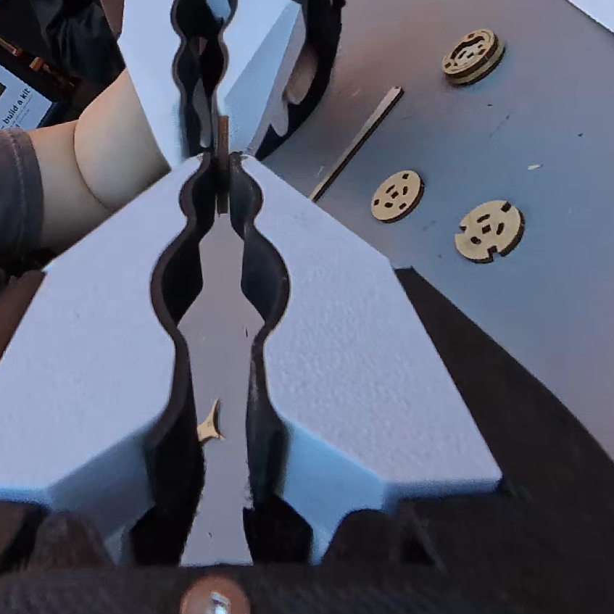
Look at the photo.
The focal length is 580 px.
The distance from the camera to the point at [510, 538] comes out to 7 centimeters.
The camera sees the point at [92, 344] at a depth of 8 centimeters.
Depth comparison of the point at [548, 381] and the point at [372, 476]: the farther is the point at [548, 381].
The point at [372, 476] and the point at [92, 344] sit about 4 centimeters from each other.
